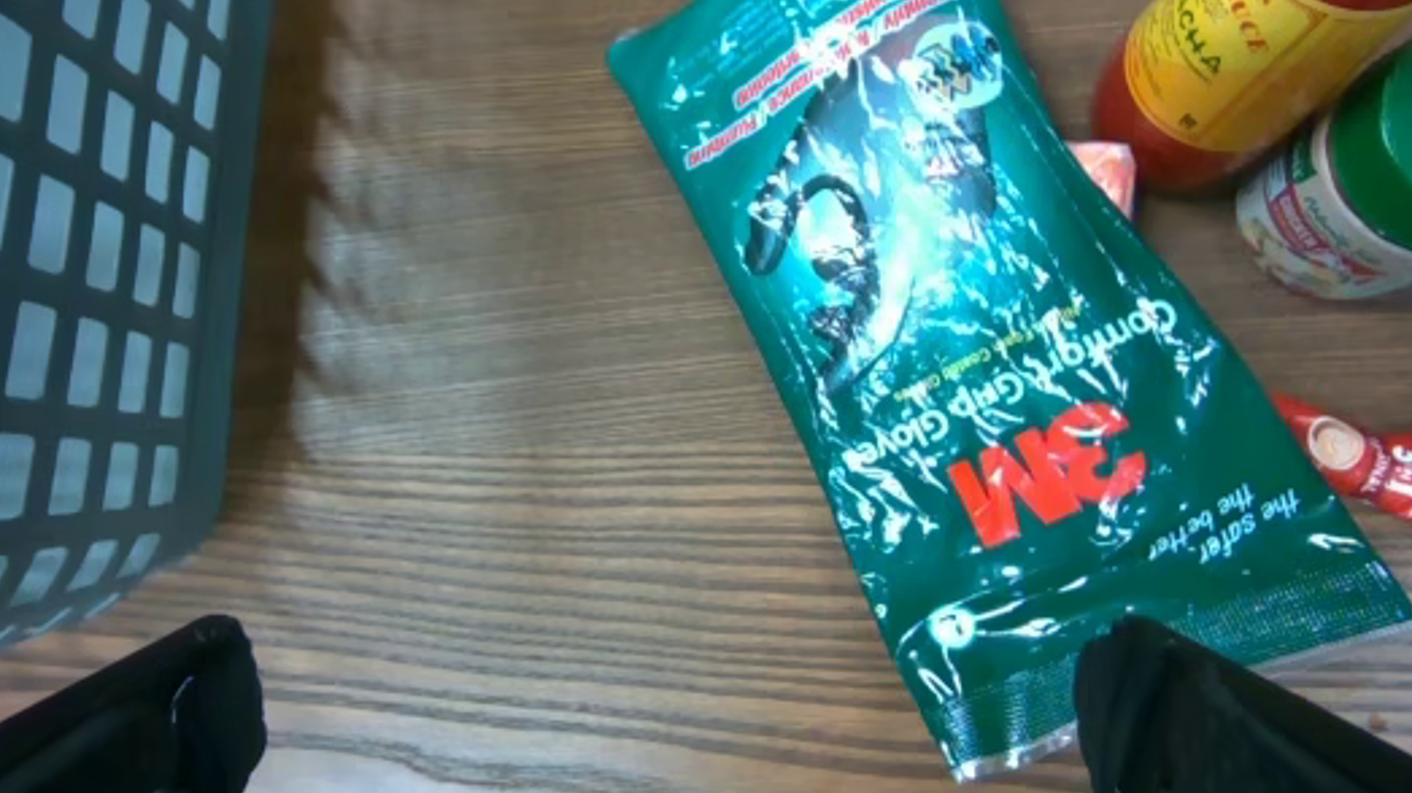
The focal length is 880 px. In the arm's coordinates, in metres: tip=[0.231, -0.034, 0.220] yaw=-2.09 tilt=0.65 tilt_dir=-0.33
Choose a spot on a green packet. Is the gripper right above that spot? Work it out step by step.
Green packet: at (1073, 486)
Where the gripper would land: (767, 556)
Offset right in the image ≈ 0.097 m
Offset up in the image ≈ 0.024 m
Image right, in the arm's axes = (cos(yaw), sin(yaw)) = (cos(-2.09), sin(-2.09)) = (-0.496, -0.868)
Image up, in the arm's axes = (-sin(yaw), cos(yaw)) = (0.868, -0.496)
Move = offset right × image right + offset up × image up = 0.097 × (-0.496, -0.868) + 0.024 × (0.868, -0.496) = (-0.027, -0.096) m
Target = tip + move = (0.231, -0.034) + (-0.027, -0.096) = (0.204, -0.130) m
Distance to move = √((-0.027)² + (-0.096)²) = 0.100 m
Lined up (within 0.02 m)? 0.100 ≥ 0.02, so no
